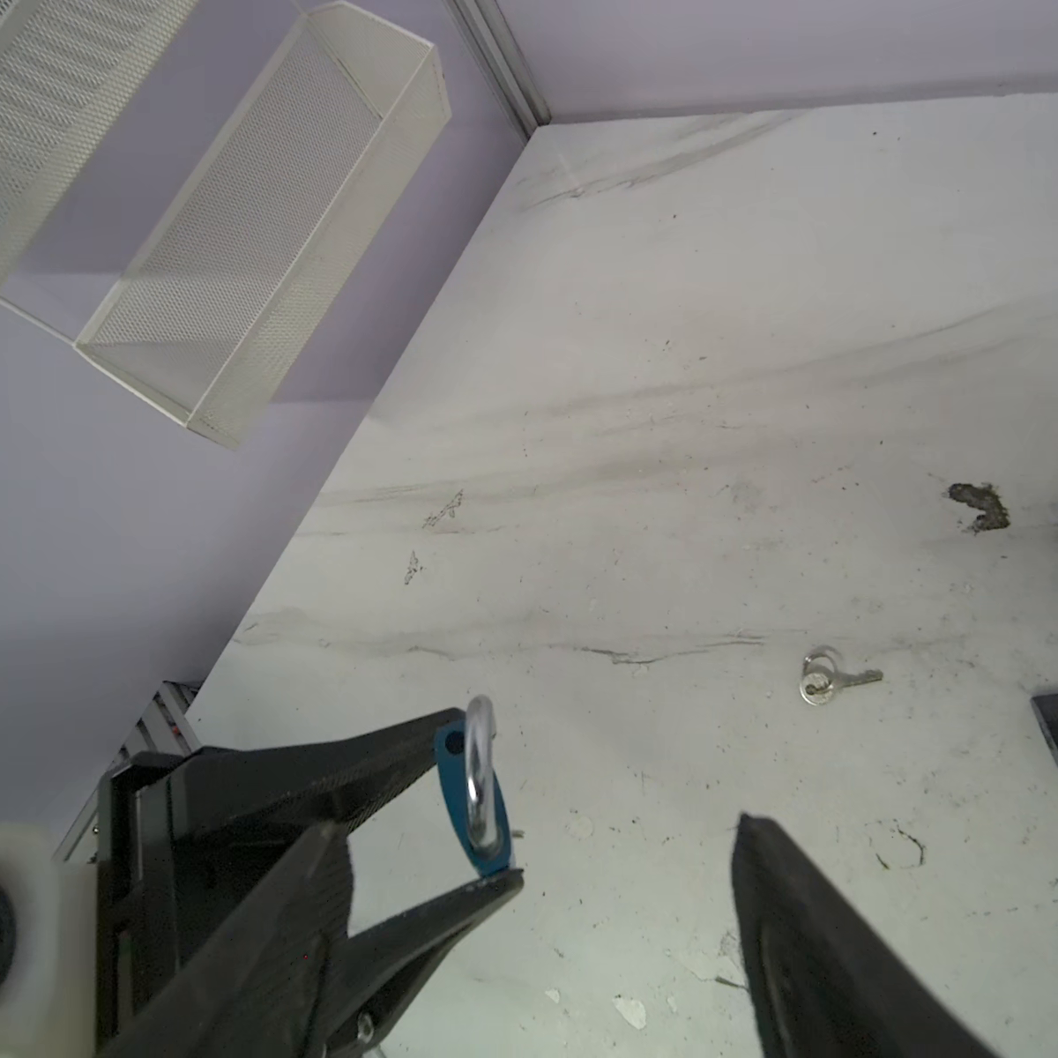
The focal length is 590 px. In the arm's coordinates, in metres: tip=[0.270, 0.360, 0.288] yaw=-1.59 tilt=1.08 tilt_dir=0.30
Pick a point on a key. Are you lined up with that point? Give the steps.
Key: at (833, 681)
Where the gripper would land, going straight down: (804, 869)
Gap right in the image ≈ 0.033 m
Gap up in the image ≈ 0.083 m
Image right, in the arm's axes = (cos(yaw), sin(yaw)) = (cos(-1.59), sin(-1.59)) = (-0.019, -1.000)
Image up, in the arm's axes = (-sin(yaw), cos(yaw)) = (1.000, -0.019)
Move = gap right × image right + gap up × image up = 0.033 × (-0.019, -1.000) + 0.083 × (1.000, -0.019) = (0.082, -0.035) m
Target = tip + move = (0.270, 0.360) + (0.082, -0.035) = (0.352, 0.325) m
Distance to move = √(0.082² + (-0.035)²) = 0.089 m
Lined up (within 0.02 m)? 0.089 ≥ 0.02, so no
